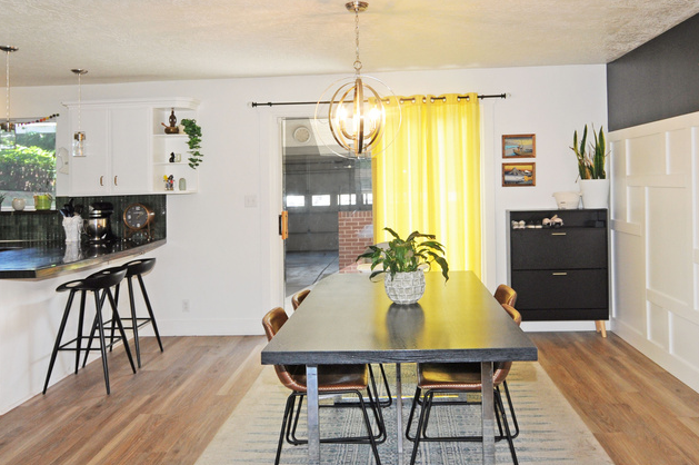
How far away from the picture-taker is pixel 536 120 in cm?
550

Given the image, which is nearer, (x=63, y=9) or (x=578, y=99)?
(x=63, y=9)

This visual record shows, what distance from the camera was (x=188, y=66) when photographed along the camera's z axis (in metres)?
5.16

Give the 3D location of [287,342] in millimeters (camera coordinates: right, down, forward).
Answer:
(-253, 447, 2604)

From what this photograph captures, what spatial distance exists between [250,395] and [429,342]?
207 cm

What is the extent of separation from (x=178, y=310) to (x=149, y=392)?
5.66 feet

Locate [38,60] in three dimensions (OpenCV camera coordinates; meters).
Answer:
(-2.45, -1.36, 4.89)

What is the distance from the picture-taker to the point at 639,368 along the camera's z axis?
443 centimetres

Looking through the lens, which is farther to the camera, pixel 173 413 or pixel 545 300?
pixel 545 300

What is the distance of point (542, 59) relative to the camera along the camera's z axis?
5.11m

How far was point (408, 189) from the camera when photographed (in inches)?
222

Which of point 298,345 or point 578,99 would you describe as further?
point 578,99

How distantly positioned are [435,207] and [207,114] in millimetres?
2332

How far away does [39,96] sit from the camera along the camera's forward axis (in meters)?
6.04

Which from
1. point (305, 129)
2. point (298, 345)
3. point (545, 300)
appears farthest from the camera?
point (305, 129)

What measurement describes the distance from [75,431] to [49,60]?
2.87m

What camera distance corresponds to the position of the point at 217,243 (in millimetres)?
5916

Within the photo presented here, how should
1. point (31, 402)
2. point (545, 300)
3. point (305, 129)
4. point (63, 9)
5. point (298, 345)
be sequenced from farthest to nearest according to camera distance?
point (305, 129), point (545, 300), point (31, 402), point (63, 9), point (298, 345)

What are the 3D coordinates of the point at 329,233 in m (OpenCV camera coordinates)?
(-0.30, -0.01, 9.84)

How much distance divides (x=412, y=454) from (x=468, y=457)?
436 mm

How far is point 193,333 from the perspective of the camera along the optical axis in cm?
598

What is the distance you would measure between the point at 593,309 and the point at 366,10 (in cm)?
333

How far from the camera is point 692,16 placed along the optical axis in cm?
379
